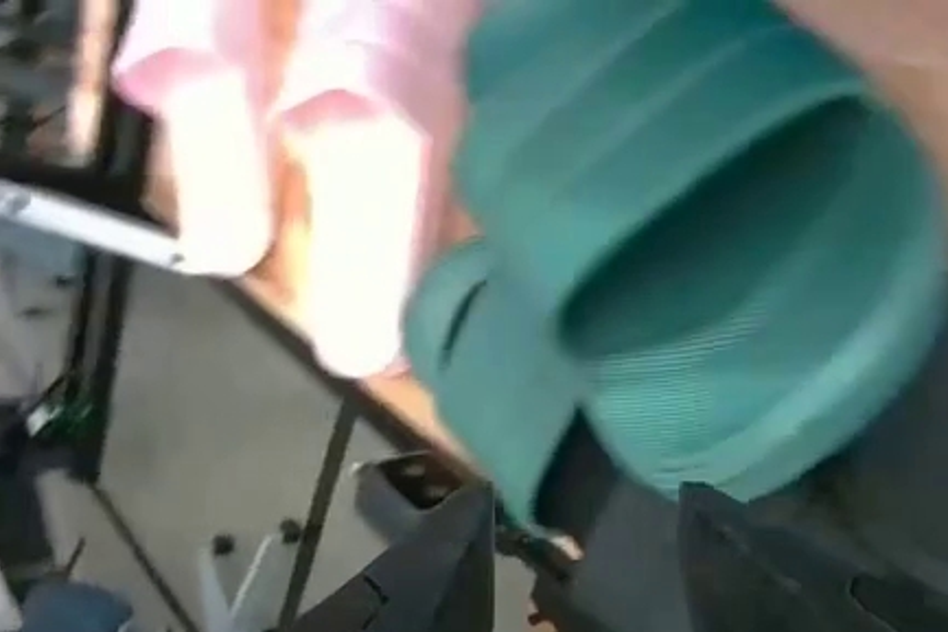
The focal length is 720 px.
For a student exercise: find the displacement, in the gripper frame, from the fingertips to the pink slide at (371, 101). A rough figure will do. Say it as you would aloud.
Nine centimetres left, six centimetres up, twenty-six centimetres forward

